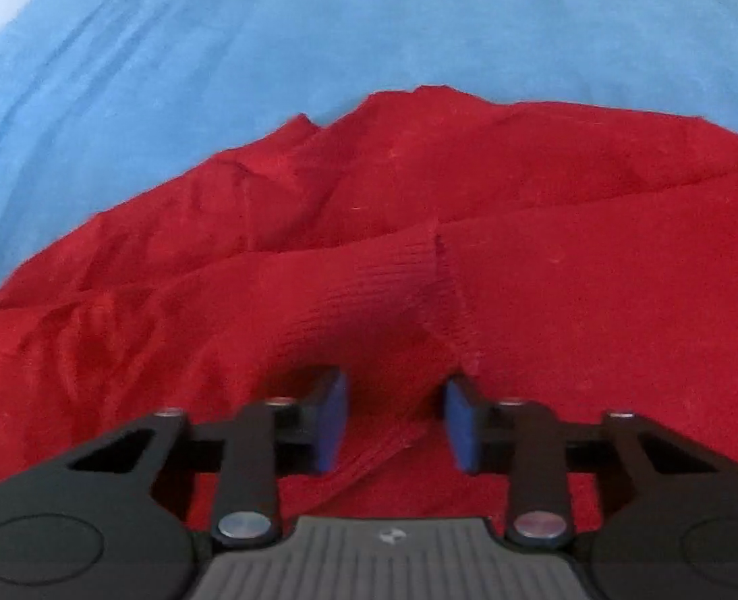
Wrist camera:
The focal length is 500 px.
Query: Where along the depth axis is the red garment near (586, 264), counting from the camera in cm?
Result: 15.5cm
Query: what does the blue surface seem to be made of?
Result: some kind of fabric
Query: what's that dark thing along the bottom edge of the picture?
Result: it looks like the gripper, with its two fingers reaching in.
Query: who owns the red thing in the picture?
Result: can't tell from the photo
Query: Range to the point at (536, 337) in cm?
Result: 14.7cm
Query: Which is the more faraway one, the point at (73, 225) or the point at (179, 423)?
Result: the point at (73, 225)
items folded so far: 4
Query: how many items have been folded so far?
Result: 4 items have been folded so far.
